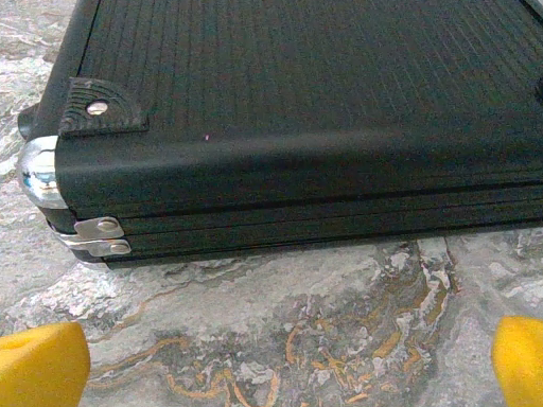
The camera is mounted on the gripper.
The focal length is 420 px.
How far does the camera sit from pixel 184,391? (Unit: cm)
roughly 14.2 cm
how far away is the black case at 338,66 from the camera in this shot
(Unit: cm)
roughly 14.2 cm
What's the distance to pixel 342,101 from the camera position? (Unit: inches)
roughly 5.2 in
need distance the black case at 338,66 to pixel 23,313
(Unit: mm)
roughly 146 mm
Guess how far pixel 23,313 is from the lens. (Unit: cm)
roughly 15.7 cm
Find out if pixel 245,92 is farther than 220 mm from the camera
nope
